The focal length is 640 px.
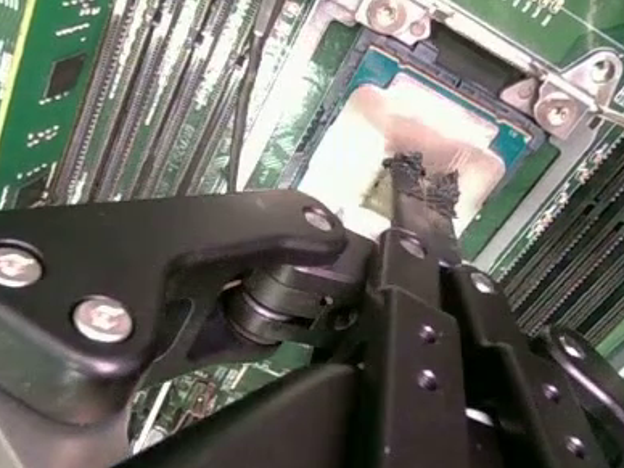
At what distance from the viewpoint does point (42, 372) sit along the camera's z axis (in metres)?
0.067

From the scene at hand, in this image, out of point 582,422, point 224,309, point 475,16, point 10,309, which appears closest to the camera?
point 10,309

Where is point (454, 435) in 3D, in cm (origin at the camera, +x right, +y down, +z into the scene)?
(1.7, 2.4, 7.3)

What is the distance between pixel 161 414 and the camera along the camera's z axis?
8.95 inches

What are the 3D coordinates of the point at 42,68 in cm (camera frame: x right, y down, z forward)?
(-5.5, -3.4, 13.5)

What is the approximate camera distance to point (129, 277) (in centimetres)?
8.0

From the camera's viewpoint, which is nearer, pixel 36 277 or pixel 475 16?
pixel 36 277

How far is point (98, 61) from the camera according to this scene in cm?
15.3

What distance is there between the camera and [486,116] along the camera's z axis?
0.151 metres

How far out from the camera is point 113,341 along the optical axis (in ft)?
0.229

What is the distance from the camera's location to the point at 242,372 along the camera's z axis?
212 millimetres

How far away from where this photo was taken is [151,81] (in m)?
0.157

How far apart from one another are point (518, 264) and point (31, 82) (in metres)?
0.129

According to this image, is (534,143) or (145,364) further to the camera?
(534,143)

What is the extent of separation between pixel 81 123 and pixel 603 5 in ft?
0.414

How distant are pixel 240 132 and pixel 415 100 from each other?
0.045m

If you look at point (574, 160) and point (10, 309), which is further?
point (574, 160)

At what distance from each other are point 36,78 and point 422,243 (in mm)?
85

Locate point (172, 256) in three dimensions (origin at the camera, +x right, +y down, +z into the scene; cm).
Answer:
(-1.9, 0.3, 8.7)

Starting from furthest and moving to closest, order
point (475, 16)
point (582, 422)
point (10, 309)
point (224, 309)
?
1. point (475, 16)
2. point (224, 309)
3. point (582, 422)
4. point (10, 309)

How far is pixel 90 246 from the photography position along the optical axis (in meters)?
0.081

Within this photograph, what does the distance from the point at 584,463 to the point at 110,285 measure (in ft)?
0.207

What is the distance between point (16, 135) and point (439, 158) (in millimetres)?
95
